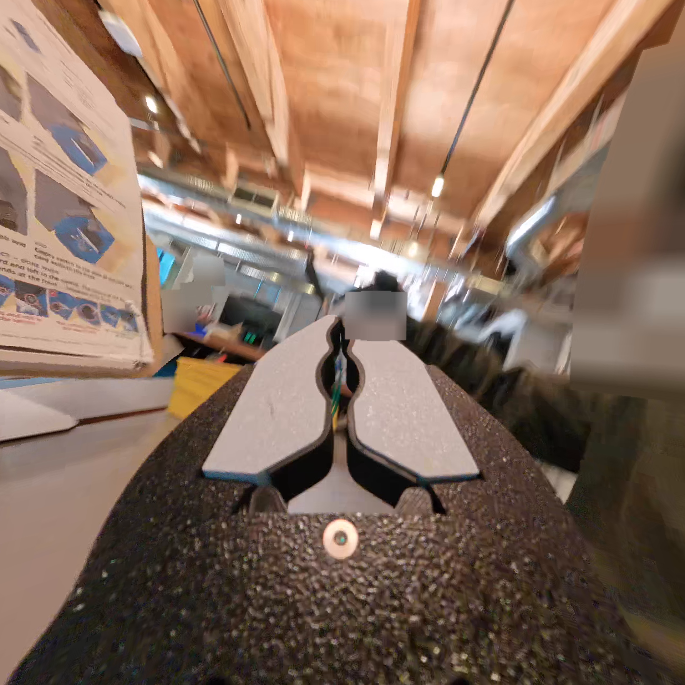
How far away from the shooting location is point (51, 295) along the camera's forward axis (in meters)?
0.293

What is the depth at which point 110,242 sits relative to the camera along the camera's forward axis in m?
0.379

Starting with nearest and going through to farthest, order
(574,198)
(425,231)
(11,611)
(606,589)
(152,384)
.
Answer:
1. (11,611)
2. (606,589)
3. (152,384)
4. (574,198)
5. (425,231)

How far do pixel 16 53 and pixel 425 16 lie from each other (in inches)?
109.43

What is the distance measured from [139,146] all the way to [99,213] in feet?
18.965

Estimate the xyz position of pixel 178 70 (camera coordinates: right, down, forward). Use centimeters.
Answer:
(-177.2, -294.1, 310.7)

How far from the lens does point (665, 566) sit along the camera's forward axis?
27.1 cm

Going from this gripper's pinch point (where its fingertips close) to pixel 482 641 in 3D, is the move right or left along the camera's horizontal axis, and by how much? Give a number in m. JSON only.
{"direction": "right", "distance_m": 0.020}

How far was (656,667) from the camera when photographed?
0.765ft

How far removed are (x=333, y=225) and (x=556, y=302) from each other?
3263 millimetres

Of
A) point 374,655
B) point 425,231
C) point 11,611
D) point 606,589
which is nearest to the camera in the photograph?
point 374,655

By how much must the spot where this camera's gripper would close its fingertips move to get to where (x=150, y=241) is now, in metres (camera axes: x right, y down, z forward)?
(-0.306, -0.150, 0.315)

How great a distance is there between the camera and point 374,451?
0.223 feet

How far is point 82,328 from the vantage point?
0.318 metres

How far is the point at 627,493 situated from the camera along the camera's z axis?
1.109 ft

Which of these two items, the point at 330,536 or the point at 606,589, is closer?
the point at 330,536

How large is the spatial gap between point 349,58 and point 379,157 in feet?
2.577

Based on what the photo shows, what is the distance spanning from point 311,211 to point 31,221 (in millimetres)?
4877

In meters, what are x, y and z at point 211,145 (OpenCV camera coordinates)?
(-1.593, -2.395, 3.492)

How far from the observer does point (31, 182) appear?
11.43 inches

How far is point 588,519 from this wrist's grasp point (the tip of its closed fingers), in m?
0.444

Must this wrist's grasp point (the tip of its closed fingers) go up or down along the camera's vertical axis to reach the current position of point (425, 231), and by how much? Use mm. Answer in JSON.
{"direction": "up", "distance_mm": 1701}

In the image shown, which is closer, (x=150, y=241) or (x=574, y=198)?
(x=150, y=241)

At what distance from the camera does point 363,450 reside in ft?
0.227

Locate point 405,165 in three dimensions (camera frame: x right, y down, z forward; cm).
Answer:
(74.1, -208.5, 338.3)

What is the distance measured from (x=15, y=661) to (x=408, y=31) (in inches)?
112.52
